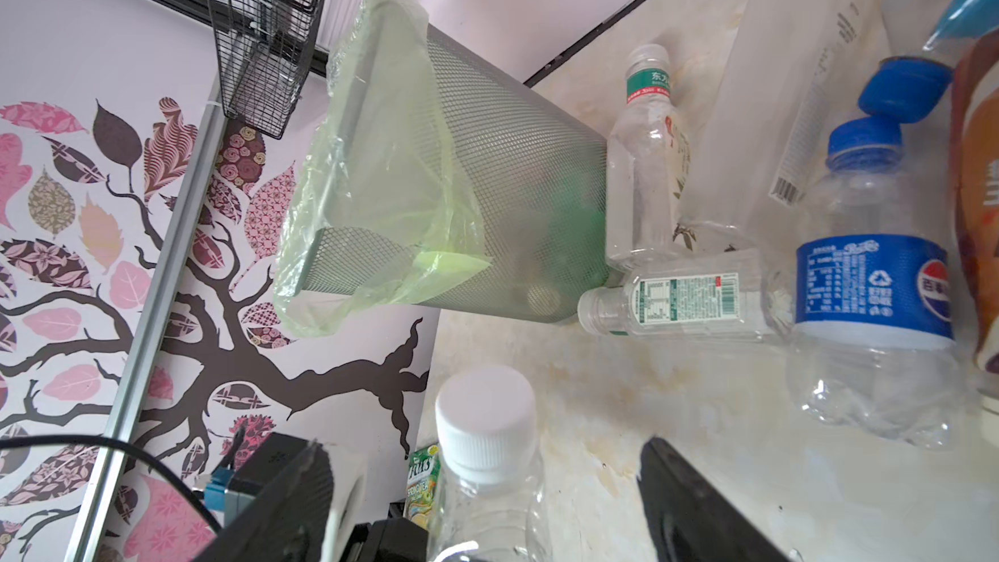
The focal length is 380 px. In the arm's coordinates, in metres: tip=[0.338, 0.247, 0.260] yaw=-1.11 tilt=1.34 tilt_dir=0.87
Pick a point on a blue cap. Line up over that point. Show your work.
Blue cap: at (902, 93)
Going straight down, the gripper lands at: (885, 501)
Error right in the picture ≈ 0.106 m
Error up in the picture ≈ 0.162 m
Picture right, in the arm's axes = (cos(yaw), sin(yaw)) = (cos(-1.11), sin(-1.11)) = (0.445, -0.896)
Picture up, in the arm's axes = (-sin(yaw), cos(yaw)) = (0.896, 0.445)
Move = error right * picture right + error up * picture up = 0.106 * (0.445, -0.896) + 0.162 * (0.896, 0.445) = (0.192, -0.023) m
New position = tip + move = (0.338, 0.247) + (0.192, -0.023) = (0.530, 0.224) m
Distance to move = sqrt(0.192^2 + (-0.023)^2) = 0.193 m
Lined up before moving (within 0.02 m)? 0.193 >= 0.02, so no
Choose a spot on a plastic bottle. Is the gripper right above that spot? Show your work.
Plastic bottle: at (649, 143)
Going straight down, the gripper lands at: (885, 501)
Error right in the picture ≈ -0.018 m
Error up in the picture ≈ 0.242 m
Picture right, in the arm's axes = (cos(yaw), sin(yaw)) = (cos(-1.11), sin(-1.11)) = (0.445, -0.896)
Picture up, in the arm's axes = (-sin(yaw), cos(yaw)) = (0.896, 0.445)
Move = error right * picture right + error up * picture up = -0.018 * (0.445, -0.896) + 0.242 * (0.896, 0.445) = (0.209, 0.124) m
New position = tip + move = (0.338, 0.247) + (0.209, 0.124) = (0.547, 0.371) m
Distance to move = sqrt(0.209^2 + 0.124^2) = 0.243 m
Lined up (within 0.02 m)? 0.243 >= 0.02, so no
